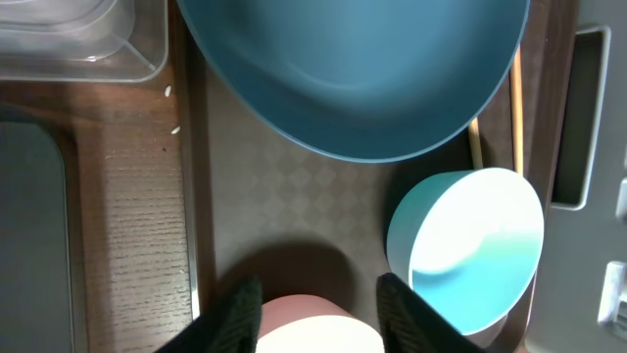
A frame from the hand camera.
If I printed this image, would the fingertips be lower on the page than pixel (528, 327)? No
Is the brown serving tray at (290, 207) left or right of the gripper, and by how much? Left by 16mm
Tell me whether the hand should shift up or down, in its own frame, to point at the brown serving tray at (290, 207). Down
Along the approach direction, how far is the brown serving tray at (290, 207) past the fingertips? About 109mm
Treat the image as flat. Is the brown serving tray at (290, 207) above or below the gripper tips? Above
